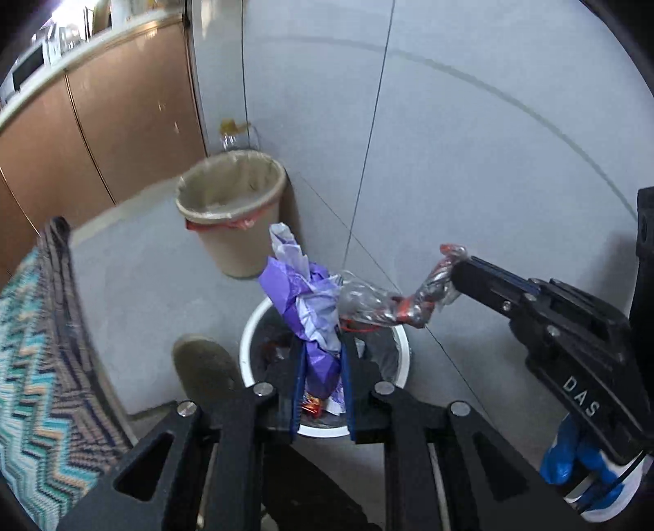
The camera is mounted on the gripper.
Q: Depth reading at the spot at (486,207) in cm?
A: 18.4cm.
Q: How much farther away does the spot at (369,139) sit than the spot at (521,366) in cm?
A: 8.6cm.
Q: Which is the more distant of the spot at (170,206) and the spot at (193,274)?
A: The spot at (170,206).
Q: What's the distance to the spot at (444,316) from the camera position in cm?
A: 29.7cm.
Q: distance the spot at (486,207) and the spot at (369,139)
In cm, please.
A: 17.3cm.
Q: Estimate, in the real 3D scene, the distance from the spot at (444,316) to the spot at (193,274). In cm, please.
A: 70.5cm.
Q: I need the actual distance from the spot at (521,366) to the spot at (170,206), not the on-screen one. In cm, please.
A: 115.2cm.
